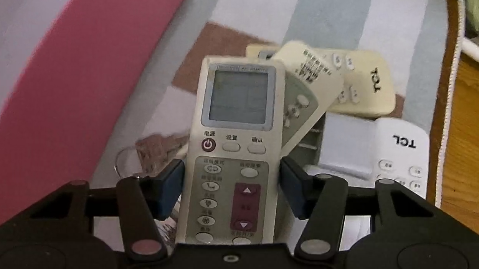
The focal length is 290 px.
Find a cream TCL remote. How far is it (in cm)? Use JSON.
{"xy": [228, 203], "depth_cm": 12.2}
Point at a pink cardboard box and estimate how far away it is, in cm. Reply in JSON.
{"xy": [47, 79], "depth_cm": 11.9}
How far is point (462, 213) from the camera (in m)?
0.177
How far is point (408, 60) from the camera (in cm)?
22.1
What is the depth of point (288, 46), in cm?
19.5
